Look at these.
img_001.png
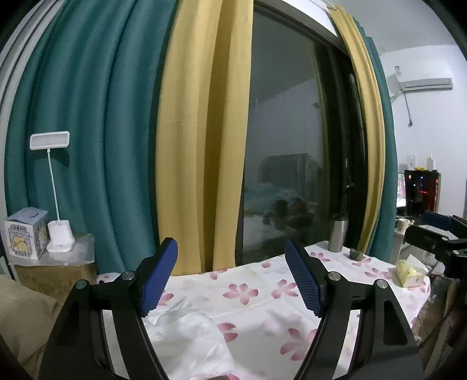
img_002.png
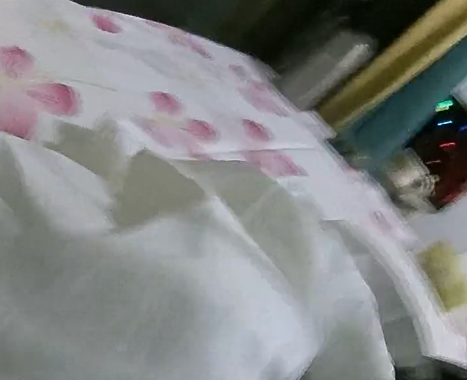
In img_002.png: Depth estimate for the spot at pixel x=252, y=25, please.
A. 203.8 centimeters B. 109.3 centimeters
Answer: B
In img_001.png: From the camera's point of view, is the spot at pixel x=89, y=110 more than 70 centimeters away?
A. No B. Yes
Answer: A
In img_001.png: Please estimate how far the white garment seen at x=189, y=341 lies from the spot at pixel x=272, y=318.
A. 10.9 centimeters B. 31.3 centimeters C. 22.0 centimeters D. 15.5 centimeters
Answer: C
